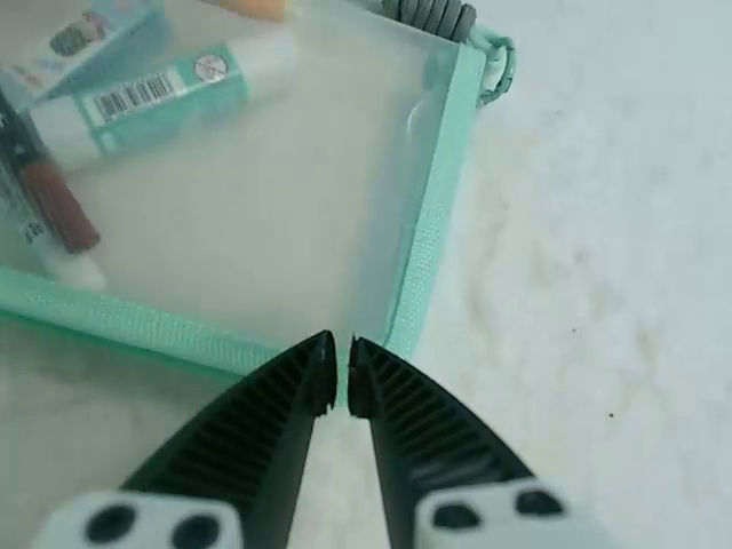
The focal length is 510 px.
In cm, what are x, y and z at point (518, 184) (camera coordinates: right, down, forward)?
(4.9, -3.2, 18.1)

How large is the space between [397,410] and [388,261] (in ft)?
0.23

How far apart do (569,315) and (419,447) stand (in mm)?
94

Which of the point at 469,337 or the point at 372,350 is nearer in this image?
the point at 372,350

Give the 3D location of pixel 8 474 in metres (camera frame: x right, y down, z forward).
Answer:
(-0.097, 0.052, 0.135)

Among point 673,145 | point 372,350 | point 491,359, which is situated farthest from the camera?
point 673,145

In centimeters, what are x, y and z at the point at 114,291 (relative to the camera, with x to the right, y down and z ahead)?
(-7.8, 0.5, 15.4)

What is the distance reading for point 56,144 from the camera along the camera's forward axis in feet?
0.52

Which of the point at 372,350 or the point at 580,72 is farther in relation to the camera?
the point at 580,72

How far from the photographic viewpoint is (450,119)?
18.6 cm

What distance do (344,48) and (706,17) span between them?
159mm

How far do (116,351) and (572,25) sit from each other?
20.4cm

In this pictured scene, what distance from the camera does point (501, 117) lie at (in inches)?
7.46

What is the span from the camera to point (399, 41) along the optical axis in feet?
0.64

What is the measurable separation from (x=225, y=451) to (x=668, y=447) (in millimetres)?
138

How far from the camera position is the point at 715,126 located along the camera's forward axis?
0.21m

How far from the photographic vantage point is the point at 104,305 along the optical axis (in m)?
0.15

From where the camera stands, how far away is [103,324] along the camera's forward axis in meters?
0.15

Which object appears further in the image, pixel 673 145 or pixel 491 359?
pixel 673 145

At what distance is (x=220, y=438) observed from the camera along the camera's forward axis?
0.10 meters

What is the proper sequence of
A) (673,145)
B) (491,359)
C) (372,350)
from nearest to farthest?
(372,350) → (491,359) → (673,145)

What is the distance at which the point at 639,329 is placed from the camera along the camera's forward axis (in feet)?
0.57

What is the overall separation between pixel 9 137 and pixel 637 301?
20.7cm
